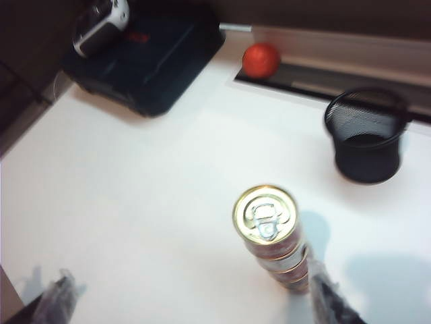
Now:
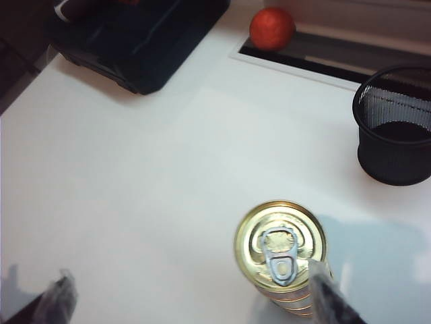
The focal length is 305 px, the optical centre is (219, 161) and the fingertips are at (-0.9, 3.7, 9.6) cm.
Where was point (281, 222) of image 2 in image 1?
[266, 199]
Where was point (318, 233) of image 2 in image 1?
[293, 206]
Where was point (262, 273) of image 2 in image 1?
[253, 234]
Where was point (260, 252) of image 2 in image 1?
[252, 219]
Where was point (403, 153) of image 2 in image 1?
[365, 156]
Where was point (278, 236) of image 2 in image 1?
[264, 208]
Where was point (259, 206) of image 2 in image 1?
[250, 189]
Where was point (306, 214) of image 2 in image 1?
[285, 194]
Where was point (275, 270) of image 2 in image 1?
[261, 231]
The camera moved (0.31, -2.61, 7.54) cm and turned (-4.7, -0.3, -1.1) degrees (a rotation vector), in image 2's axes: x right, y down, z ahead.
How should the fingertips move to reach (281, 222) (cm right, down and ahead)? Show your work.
In image 1: (266, 199)
Lens distortion: small
Without the rotation = (266, 199) rotated by (4.7, 0.3, 1.1) degrees = (267, 175)
Parallax in y = 175 − 222 = -47 px
Pixels from centre = 175 − 161 = 14 px
Depth = (focal length × move down − pixels from centre × move ahead) ÷ parallax = (305 × (-2.61) − 14 × 7.54) ÷ (-47) = (-796.05 − 105.56) ÷ (-47) = -901.61 ÷ (-47) = 19.2 cm
Right of the camera = (x − centre x) × depth ÷ focal length = (281 − 219) × 19.2 ÷ 305 = 3.9 cm
Down from the camera = (y − centre y) × depth ÷ focal length = (222 − 161) × 19.2 ÷ 305 = 3.8 cm
From the fingertips = (right, down, depth) − fingertips = (3.9, 3.8, 19.2) − (-0.9, 3.7, 9.6) = (4.8, 0.1, 9.6) cm
Between the fingers? no
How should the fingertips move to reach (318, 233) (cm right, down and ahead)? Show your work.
In image 1: (293, 206)
Lens distortion: small
Without the rotation = (293, 206) rotated by (4.7, 0.3, 1.1) degrees = (293, 182)
Parallax in y = 182 − 233 = -51 px
Pixels from centre = 182 − 161 = 21 px
Depth = (focal length × move down − pixels from centre × move ahead) ÷ parallax = (305 × (-2.61) − 21 × 7.54) ÷ (-51) = (-796.05 − 158.34) ÷ (-51) = -954.39 ÷ (-51) = 18.7 cm
Right of the camera = (x − centre x) × depth ÷ focal length = (318 − 219) × 18.7 ÷ 305 = 6.1 cm
Down from the camera = (y − centre y) × depth ÷ focal length = (233 − 161) × 18.7 ÷ 305 = 4.4 cm
From the fingertips = (right, down, depth) − fingertips = (6.1, 4.4, 18.7) − (-0.9, 3.7, 9.6) = (7.0, 0.7, 9.1) cm
Between the fingers? no
